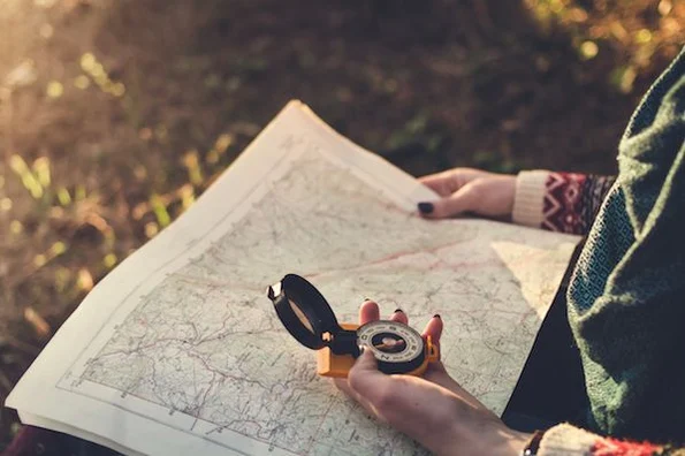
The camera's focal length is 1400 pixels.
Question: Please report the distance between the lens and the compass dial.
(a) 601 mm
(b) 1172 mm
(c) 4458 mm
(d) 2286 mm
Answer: (b)

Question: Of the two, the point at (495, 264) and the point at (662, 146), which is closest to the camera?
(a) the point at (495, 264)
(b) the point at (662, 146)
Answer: (b)

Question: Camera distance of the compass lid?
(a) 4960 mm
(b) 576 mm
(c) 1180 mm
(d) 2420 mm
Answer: (c)

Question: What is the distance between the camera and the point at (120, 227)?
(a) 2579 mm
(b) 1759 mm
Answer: (b)

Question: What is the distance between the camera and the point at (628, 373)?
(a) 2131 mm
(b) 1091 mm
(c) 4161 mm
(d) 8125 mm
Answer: (b)

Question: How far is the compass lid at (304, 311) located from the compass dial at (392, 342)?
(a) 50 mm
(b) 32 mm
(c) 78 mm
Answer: (c)

